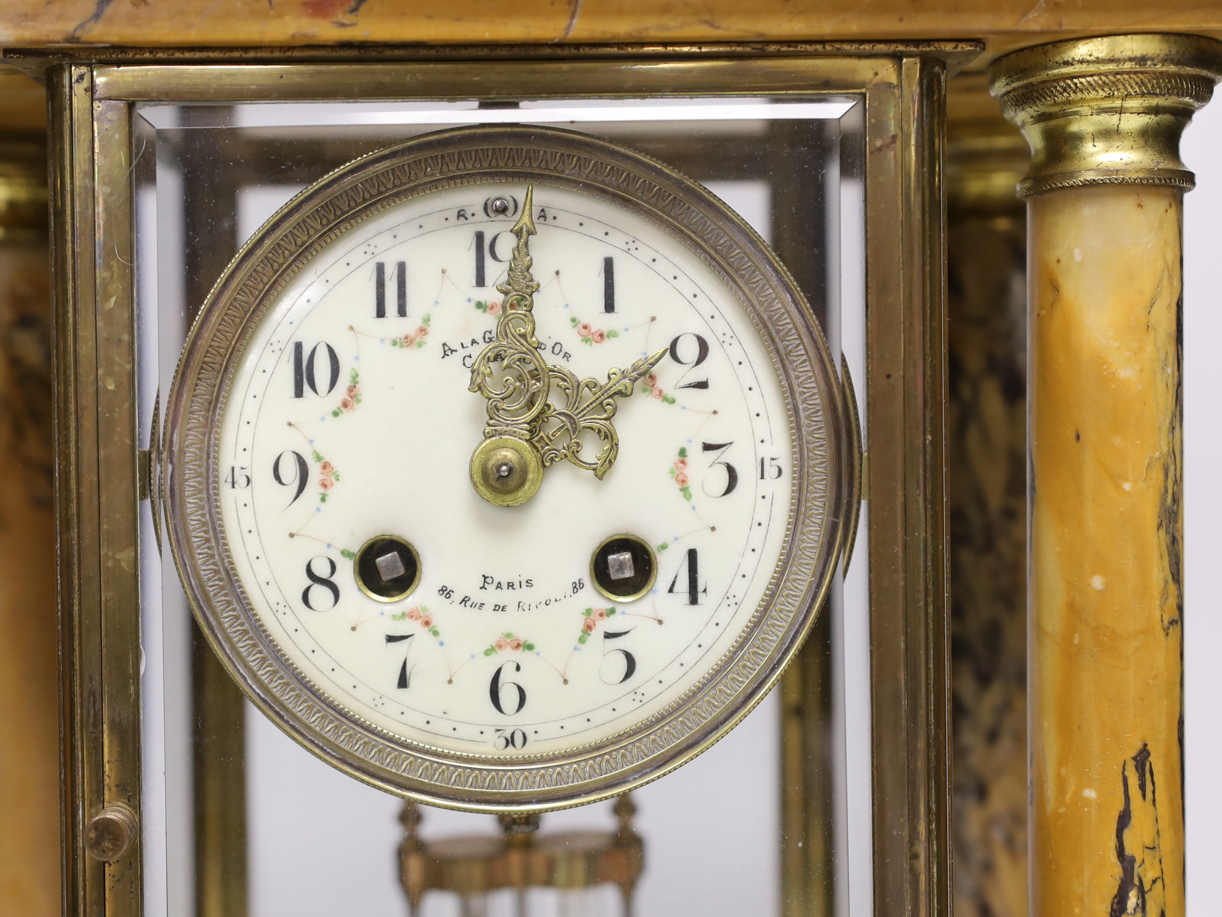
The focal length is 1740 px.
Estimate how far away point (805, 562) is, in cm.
29.1
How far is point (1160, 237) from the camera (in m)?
0.282
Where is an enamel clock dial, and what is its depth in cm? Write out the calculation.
Pixel: (505, 467)
Endpoints: (164, 457), (851, 479)
Size in pixels = √((851 − 164)² + (479 − 457)²) = 687 px
Actual size ≈ 11.5 cm
Distance = focal length × actual size / size in pixels = 1740 × 11.5 / 687 = 29.1 cm
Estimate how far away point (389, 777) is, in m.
0.291
